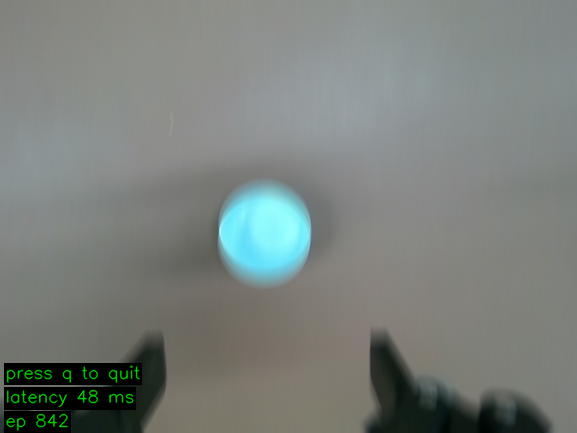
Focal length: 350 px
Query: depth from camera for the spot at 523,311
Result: About 52.5 centimeters
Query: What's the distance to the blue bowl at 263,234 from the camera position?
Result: About 49.8 centimeters
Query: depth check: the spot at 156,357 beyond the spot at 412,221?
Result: No
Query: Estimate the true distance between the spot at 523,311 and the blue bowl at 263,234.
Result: About 41.0 centimeters
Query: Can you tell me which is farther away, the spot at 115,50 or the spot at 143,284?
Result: The spot at 143,284
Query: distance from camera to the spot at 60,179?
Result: About 48.2 centimeters
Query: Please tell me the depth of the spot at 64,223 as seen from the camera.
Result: About 49.6 centimeters
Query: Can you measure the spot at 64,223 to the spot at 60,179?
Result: About 6.5 centimeters
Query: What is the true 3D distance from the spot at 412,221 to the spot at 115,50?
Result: About 46.0 centimeters
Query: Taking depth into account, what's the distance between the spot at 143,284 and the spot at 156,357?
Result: About 41.2 centimeters
